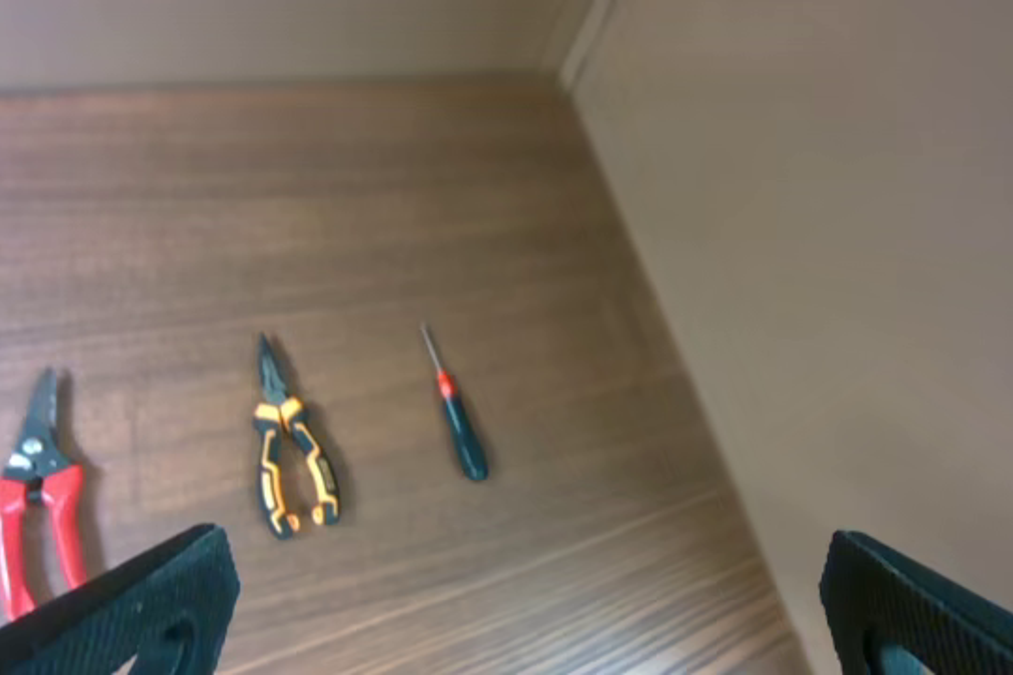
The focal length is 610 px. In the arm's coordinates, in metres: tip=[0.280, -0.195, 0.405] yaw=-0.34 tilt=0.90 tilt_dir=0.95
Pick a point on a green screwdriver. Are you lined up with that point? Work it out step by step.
Green screwdriver: at (468, 447)
Going straight down, the gripper lands at: (348, 593)
Gap right in the image ≈ 0.082 m
Gap up in the image ≈ 0.116 m
Image right, in the arm's axes = (cos(yaw), sin(yaw)) = (cos(-0.34), sin(-0.34)) = (0.943, -0.333)
Image up, in the arm's axes = (-sin(yaw), cos(yaw)) = (0.333, 0.943)
Move = gap right × image right + gap up × image up = 0.082 × (0.943, -0.333) + 0.116 × (0.333, 0.943) = (0.116, 0.082) m
Goal = tip + move = (0.280, -0.195) + (0.116, 0.082) = (0.396, -0.113) m
Distance to move = √(0.116² + 0.082²) = 0.142 m
Lined up (within 0.02 m)? 0.142 ≥ 0.02, so no
